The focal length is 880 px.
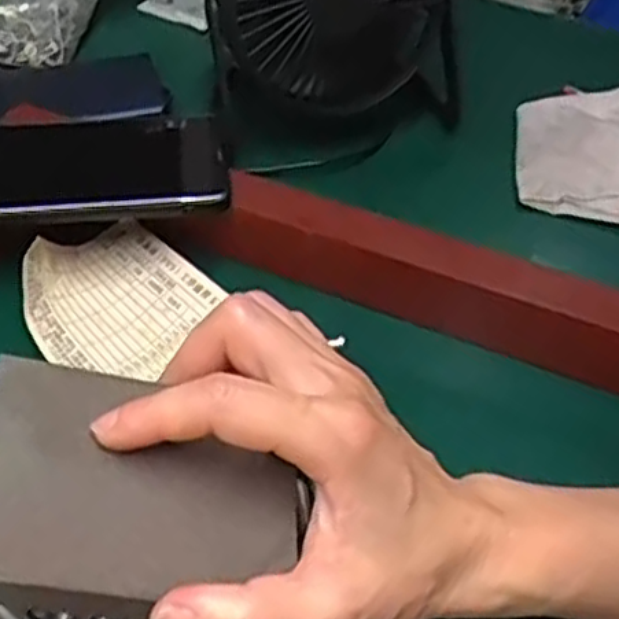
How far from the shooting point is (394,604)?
0.257m

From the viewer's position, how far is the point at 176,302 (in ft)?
1.386

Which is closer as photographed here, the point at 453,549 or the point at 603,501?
the point at 453,549

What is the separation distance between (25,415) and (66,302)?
17.1cm

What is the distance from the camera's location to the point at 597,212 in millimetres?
481

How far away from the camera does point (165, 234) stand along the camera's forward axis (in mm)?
456

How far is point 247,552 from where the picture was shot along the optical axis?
0.261 m

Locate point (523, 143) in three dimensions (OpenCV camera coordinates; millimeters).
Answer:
(123, -96, 517)

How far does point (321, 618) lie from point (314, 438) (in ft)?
0.160

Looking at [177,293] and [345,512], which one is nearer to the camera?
[345,512]

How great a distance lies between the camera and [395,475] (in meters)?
0.261

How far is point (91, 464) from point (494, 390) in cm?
21.6

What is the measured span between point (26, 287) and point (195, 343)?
0.531ft

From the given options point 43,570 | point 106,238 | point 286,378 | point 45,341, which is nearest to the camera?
point 43,570

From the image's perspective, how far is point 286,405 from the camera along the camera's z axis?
0.251m

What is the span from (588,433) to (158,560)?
0.735ft

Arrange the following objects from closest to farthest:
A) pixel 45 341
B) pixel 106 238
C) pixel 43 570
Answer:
pixel 43 570 < pixel 45 341 < pixel 106 238

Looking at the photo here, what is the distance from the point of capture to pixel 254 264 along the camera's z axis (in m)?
0.447

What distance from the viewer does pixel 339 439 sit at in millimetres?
251

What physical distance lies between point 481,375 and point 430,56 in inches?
8.69

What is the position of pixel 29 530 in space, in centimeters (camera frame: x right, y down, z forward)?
(-7.8, 6.2, 24.1)

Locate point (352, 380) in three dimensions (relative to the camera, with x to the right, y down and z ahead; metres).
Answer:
(0.013, 0.022, 0.273)
